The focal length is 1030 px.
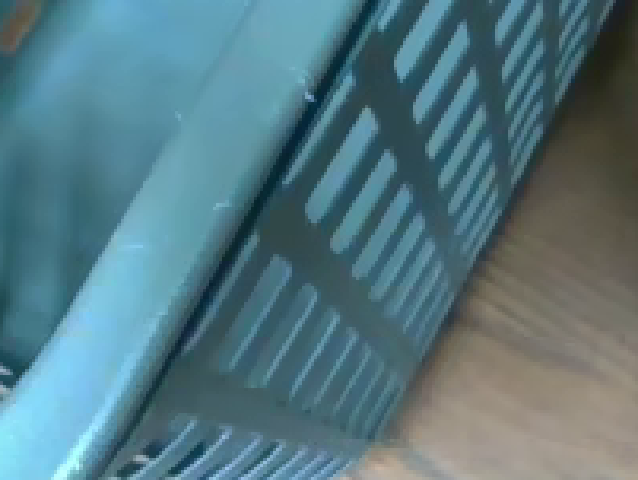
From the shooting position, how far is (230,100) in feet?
0.48

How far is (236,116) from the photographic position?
14.7 centimetres

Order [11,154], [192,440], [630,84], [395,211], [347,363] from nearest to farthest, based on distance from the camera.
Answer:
[192,440], [395,211], [347,363], [630,84], [11,154]

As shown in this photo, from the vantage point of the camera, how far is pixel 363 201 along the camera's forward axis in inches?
9.15

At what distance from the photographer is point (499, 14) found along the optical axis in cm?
26.0

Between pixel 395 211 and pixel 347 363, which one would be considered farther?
pixel 347 363

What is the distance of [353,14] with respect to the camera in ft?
0.49

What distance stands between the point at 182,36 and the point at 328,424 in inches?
8.78

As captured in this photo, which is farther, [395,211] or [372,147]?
[395,211]

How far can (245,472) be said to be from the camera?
272 mm

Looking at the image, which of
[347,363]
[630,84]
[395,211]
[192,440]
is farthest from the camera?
[630,84]

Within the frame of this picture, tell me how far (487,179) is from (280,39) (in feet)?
0.64

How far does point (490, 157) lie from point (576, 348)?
0.11 m

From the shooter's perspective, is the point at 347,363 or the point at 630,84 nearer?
the point at 347,363

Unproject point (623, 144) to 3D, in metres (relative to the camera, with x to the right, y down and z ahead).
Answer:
(0.126, -0.039, 0.412)

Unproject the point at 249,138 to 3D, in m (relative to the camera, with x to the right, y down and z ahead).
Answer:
(-0.009, -0.014, 0.146)

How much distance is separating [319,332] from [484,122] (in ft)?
0.29

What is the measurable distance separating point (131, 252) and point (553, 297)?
0.927 ft

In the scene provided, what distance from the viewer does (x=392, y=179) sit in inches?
9.62

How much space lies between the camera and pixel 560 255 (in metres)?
0.41

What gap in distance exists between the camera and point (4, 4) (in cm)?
45.8

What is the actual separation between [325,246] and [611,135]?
23.0cm

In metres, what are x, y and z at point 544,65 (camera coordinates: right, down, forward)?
(0.074, -0.057, 0.329)
